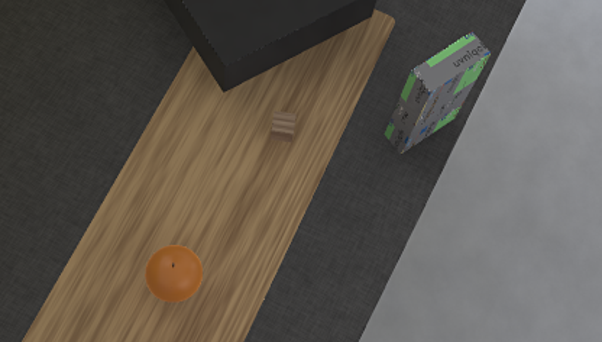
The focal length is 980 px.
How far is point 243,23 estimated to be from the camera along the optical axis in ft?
3.91

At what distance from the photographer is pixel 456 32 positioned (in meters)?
1.30

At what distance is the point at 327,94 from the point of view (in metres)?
1.25

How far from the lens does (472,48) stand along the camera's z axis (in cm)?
108.6

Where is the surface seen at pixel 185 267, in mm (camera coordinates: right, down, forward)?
(-125, 105, 1095)

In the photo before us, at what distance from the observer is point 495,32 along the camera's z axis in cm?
130.5

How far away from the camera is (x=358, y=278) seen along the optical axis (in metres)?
1.17

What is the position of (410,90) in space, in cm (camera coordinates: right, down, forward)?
(12.3, -9.1, 110.1)

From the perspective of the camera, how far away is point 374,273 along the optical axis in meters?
1.17

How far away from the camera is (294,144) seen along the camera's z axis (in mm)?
1221

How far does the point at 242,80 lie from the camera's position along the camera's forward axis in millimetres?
1236
